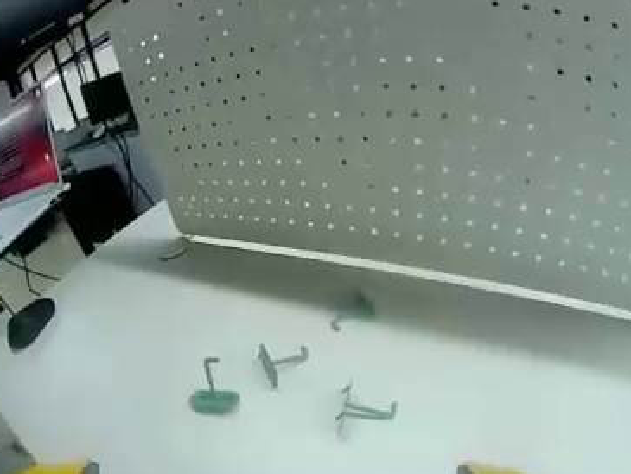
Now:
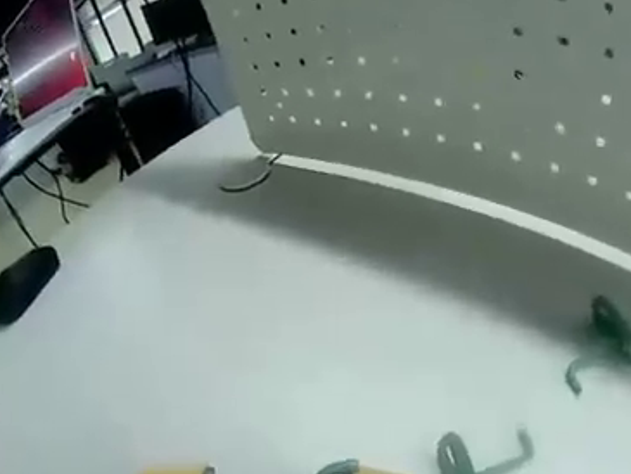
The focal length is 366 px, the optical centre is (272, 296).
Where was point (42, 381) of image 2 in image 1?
[59, 371]
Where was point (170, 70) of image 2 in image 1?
[104, 149]
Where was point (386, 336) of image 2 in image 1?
[242, 320]
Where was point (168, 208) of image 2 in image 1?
[126, 272]
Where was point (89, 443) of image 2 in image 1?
[97, 391]
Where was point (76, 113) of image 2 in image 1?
[52, 203]
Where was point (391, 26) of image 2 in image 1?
[242, 164]
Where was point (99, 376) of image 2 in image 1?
[98, 360]
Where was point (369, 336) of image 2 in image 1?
[234, 321]
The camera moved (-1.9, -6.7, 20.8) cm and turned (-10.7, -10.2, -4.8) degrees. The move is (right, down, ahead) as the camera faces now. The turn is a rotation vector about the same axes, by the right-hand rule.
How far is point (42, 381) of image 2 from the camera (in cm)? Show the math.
In image 1: (59, 371)
Lens distortion: too large to triangulate
Estimated depth ≈ 22.8 cm
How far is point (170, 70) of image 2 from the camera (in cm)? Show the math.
In image 1: (104, 149)
Lens distortion: too large to triangulate
Estimated depth ≈ 208.3 cm
